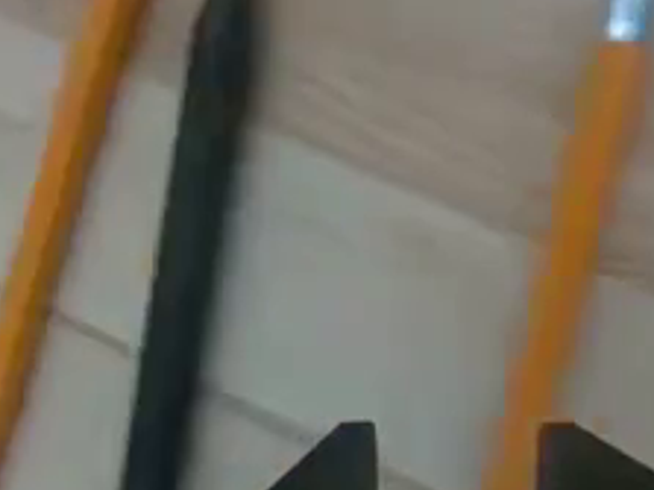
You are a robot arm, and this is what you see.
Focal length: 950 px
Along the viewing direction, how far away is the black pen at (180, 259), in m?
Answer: 0.154 m.
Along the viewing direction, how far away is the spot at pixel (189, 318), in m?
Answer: 0.156 m.
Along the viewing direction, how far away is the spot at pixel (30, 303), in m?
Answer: 0.169 m.
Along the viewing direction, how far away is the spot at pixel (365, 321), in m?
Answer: 0.153 m.
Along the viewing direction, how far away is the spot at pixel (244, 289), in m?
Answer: 0.158 m.
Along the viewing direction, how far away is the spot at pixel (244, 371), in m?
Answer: 0.161 m.
